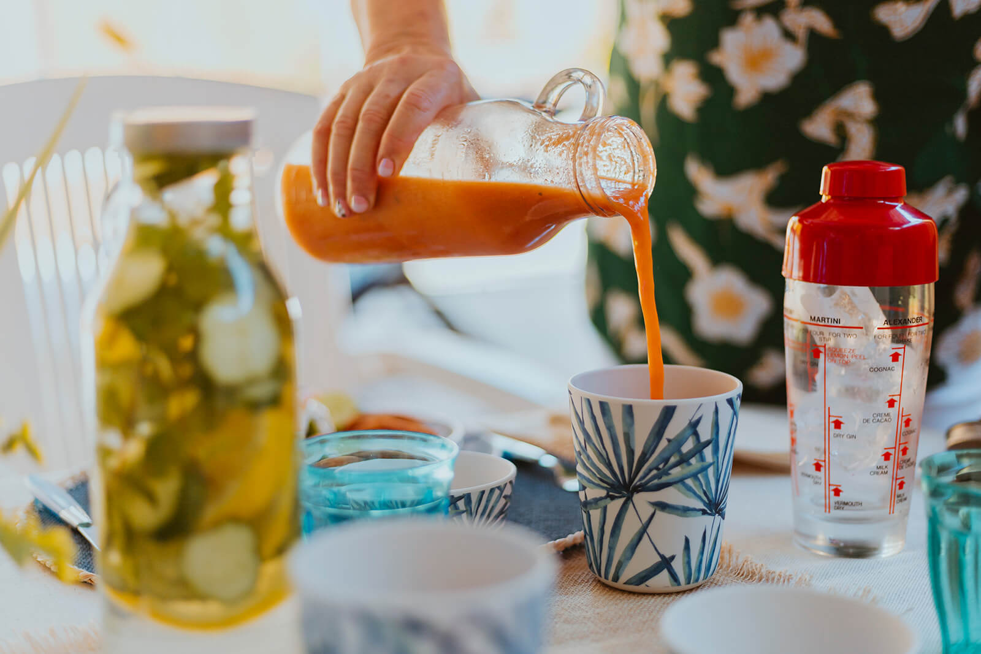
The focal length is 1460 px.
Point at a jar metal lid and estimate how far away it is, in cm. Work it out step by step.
Pixel: (183, 129)
Endpoints: (110, 132), (251, 127)
Size in the image = √((251 − 110)² + (132 − 127)²) = 141 px
Actual size ≈ 5.8 cm
Depth = focal length × actual size ÷ size in the image = 1460 × 5.8 ÷ 141 = 60.1 cm
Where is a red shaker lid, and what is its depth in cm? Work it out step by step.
Pixel: (861, 231)
Endpoints: (787, 231), (936, 231)
Size in the image = 936 − 787 = 149 px
Actual size ≈ 8.2 cm
Depth = focal length × actual size ÷ size in the image = 1460 × 8.2 ÷ 149 = 80.3 cm
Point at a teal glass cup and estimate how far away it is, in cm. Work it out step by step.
Pixel: (375, 477)
Endpoints: (300, 485), (451, 467)
Size in the image = √((451 − 300)² + (485 − 467)²) = 152 px
Actual size ≈ 7.3 cm
Depth = focal length × actual size ÷ size in the image = 1460 × 7.3 ÷ 152 = 70.1 cm
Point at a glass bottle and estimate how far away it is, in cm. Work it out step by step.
Pixel: (485, 181)
Endpoints: (292, 227), (647, 142)
Size in the image = √((647 − 292)² + (227 − 142)²) = 365 px
Actual size ≈ 22.6 cm
Depth = focal length × actual size ÷ size in the image = 1460 × 22.6 ÷ 365 = 90.4 cm
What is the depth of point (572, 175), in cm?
85.0
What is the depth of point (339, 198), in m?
0.94
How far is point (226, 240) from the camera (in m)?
0.61
